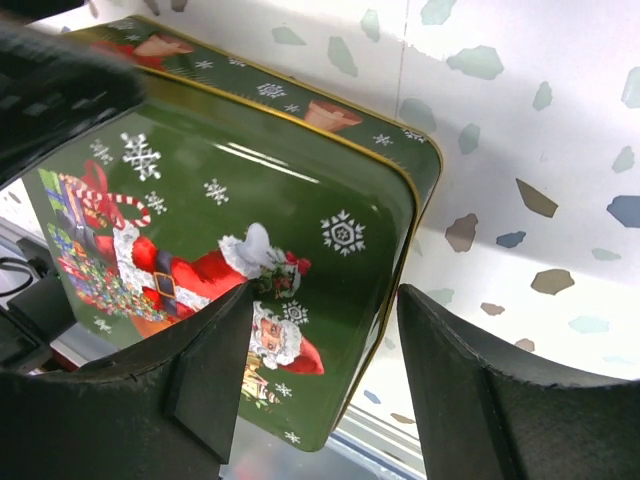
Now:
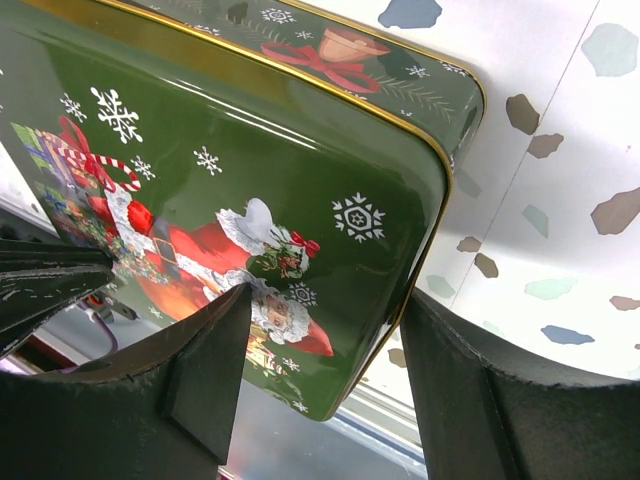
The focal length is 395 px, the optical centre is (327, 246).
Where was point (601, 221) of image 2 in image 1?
[453, 242]
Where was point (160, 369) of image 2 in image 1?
on the gripper
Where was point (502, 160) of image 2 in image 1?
hidden
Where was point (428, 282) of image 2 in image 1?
hidden
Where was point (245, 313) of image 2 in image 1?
on the gripper
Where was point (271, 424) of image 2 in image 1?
[266, 436]
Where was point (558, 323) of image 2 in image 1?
hidden
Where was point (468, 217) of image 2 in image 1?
hidden
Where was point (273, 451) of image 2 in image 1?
[273, 465]
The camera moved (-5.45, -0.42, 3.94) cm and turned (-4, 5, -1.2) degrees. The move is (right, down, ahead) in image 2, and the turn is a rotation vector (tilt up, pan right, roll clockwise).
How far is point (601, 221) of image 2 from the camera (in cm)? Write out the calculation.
In image 1: (453, 242)
Lens distortion: small
With the camera's turn undone = (453, 242) rotated by (4, -5, 1.2) degrees = (417, 217)
Disparity in x = 417 - 601 = -184 px
Pixels from centre = 417 - 327 = 90 px
Depth = (focal length × move right - pixels from centre × move ahead) / disparity = (395 × (-5.45) - 90 × 3.94) / (-184) = (-2152.75 - 354.6) / (-184) = -2507.35 / (-184) = 13.6 cm
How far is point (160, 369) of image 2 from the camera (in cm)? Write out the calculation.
In image 1: it moves with the camera, so can't triangulate
Estimated depth ≈ 7.2 cm
